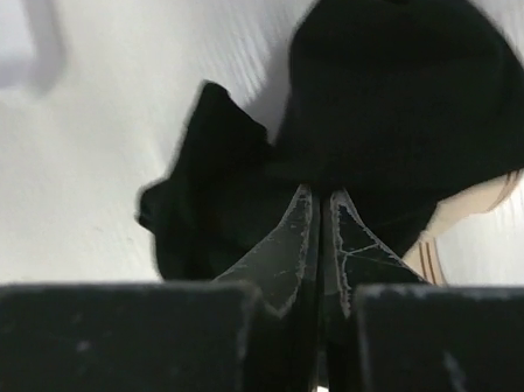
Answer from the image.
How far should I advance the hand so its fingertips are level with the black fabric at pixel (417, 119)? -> Approximately 3.3 centimetres
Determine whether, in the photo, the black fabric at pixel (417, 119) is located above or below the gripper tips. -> Above
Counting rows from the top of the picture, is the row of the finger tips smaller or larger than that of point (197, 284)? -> Smaller
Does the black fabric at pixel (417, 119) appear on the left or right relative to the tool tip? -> Right
